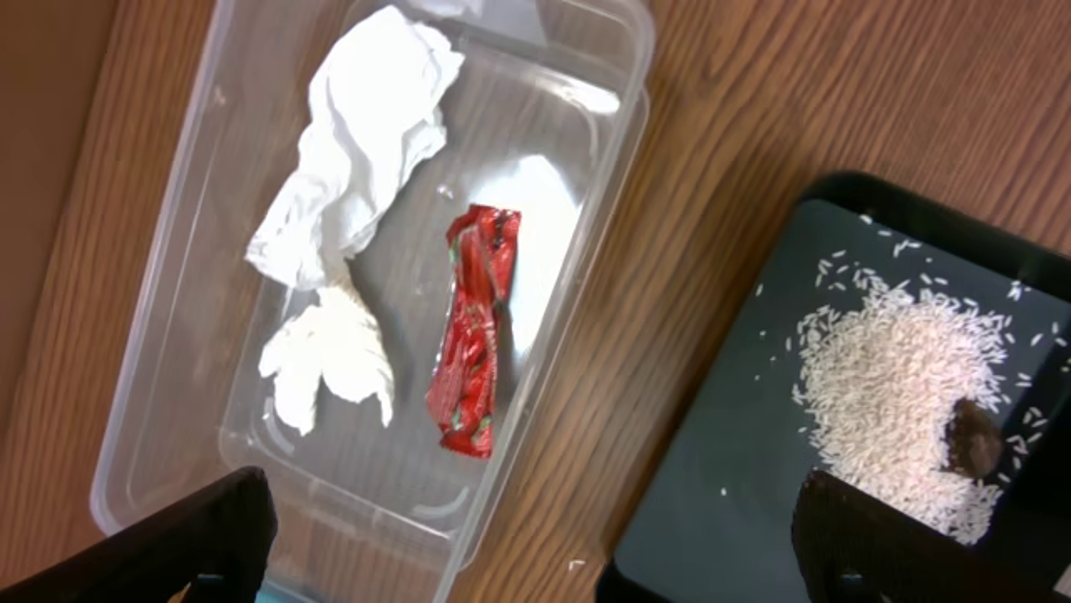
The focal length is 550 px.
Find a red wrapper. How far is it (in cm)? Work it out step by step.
Position in the image: (481, 235)
Opposite edges: (455, 451), (486, 209)
Apparent size = sqrt((486 - 455)^2 + (451 - 209)^2) = 244 px
Physical size ≈ 13.4 cm
Distance = focal length * physical size / apparent size = 550 * 13.4 / 244 = 30.2 cm
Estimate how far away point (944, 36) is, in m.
0.278
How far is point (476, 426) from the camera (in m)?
0.281
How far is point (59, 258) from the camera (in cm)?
38.7
